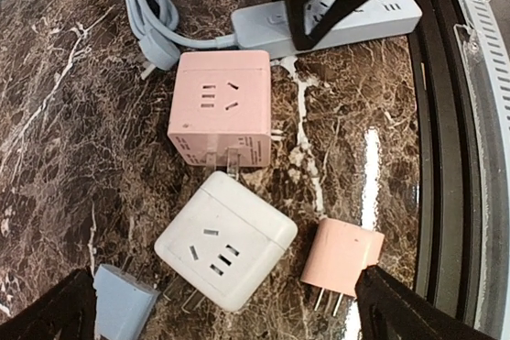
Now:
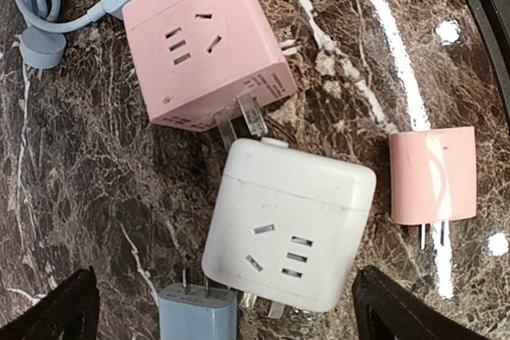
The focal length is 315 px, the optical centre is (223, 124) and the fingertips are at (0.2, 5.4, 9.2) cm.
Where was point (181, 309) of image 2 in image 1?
[114, 281]
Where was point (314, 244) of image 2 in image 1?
[239, 255]
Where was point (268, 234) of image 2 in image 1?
[212, 237]
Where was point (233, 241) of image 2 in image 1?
[186, 231]
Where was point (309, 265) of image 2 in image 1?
[231, 269]
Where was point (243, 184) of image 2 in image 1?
[210, 197]
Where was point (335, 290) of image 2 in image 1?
[240, 295]
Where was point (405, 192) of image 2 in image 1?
[315, 260]
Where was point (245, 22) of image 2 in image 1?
[256, 102]
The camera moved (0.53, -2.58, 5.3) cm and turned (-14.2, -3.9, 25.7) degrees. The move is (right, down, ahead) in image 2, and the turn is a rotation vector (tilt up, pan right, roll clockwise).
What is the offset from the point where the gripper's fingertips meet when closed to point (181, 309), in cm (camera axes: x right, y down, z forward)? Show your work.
In image 1: (114, 281)
Lens distortion: large, but it mostly cancels out here
With the camera's turn undone = (114, 281) rotated by (14.2, 3.9, -25.7) degrees = (200, 216)
Parallax in y = 216 − 309 = -93 px
Pixels from centre = 216 − 124 = 92 px
Depth = (focal length × move down − pixels from centre × move ahead) ÷ parallax = (315 × (-2.58) − 92 × 5.3) ÷ (-93) = (-812.7 − 487.6) ÷ (-93) = -1300.3 ÷ (-93) = 14.0 cm
Right of the camera ≈ -2.1 cm
Down from the camera ≈ 9.4 cm
Offset = (right, down, depth) − fingertips = (-2.1, 9.4, 14.0) − (0.2, 5.4, 9.2) = (-2.3, 4.0, 4.8) cm
If I closed now, would that point be between the fingertips? no
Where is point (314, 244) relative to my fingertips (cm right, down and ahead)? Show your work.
In image 1: (239, 255)
Lens distortion: large, but it mostly cancels out here
With the camera's turn undone = (239, 255) rotated by (14.2, 3.9, -25.7) degrees = (294, 151)
Parallax in y = 151 − 244 = -93 px
Pixels from centre = 151 − 124 = 27 px
Depth = (focal length × move down − pixels from centre × move ahead) ÷ parallax = (315 × (-2.58) − 27 × 5.3) ÷ (-93) = (-812.7 − 143.1) ÷ (-93) = -955.8 ÷ (-93) = 10.3 cm
Right of the camera ≈ 3.2 cm
Down from the camera ≈ 4.3 cm
Offset = (right, down, depth) − fingertips = (3.2, 4.3, 10.3) − (0.2, 5.4, 9.2) = (3.0, -1.1, 1.1) cm
If I closed now, would that point be between the fingertips? maybe
